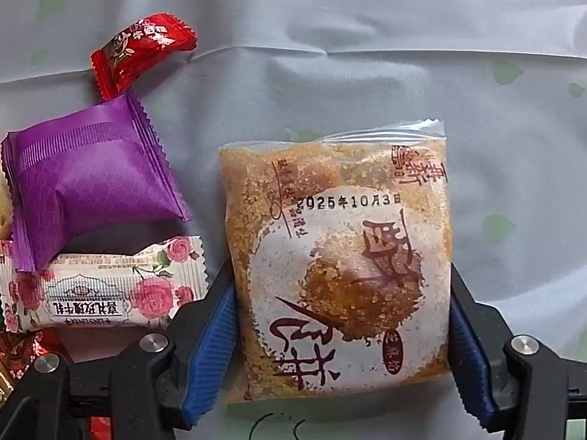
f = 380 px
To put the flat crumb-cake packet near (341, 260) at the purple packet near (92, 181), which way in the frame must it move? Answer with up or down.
up

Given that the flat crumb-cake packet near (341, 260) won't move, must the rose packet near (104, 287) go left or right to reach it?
right

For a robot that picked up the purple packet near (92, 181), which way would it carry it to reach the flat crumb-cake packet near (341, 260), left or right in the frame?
right

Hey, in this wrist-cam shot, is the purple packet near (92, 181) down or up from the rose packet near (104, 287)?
up

